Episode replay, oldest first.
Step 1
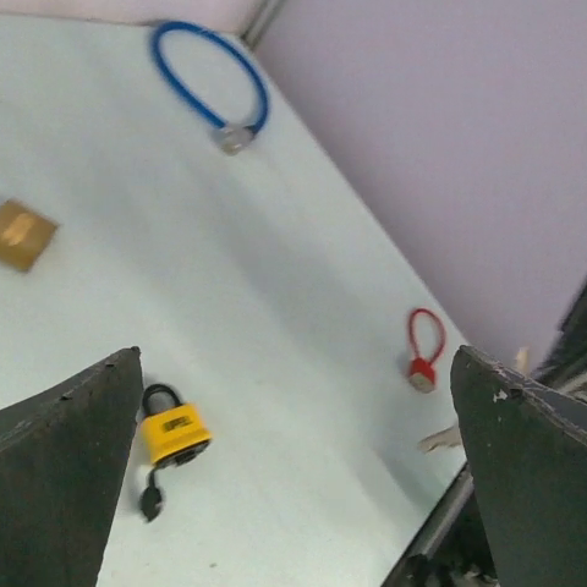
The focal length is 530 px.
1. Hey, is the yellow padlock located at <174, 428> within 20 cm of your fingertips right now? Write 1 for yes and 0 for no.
0
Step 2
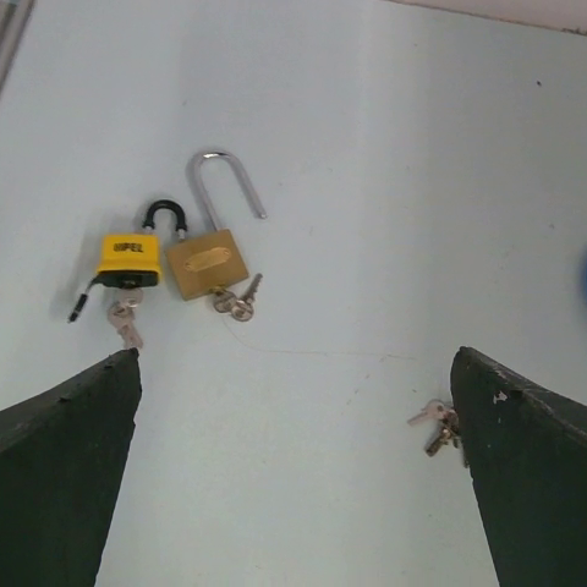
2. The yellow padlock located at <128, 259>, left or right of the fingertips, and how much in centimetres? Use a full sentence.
To line the gripper up with the yellow padlock located at <128, 259>, it needs to move 13.2 cm left.
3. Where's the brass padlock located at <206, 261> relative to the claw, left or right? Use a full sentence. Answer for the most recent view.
Relative to my fingers, the brass padlock located at <206, 261> is on my left.
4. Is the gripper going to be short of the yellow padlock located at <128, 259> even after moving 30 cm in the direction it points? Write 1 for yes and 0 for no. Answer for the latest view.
0
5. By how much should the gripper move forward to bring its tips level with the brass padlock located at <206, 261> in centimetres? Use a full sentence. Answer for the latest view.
The forward distance from the fingertips along the tool axis to the brass padlock located at <206, 261> is 21.6 cm.
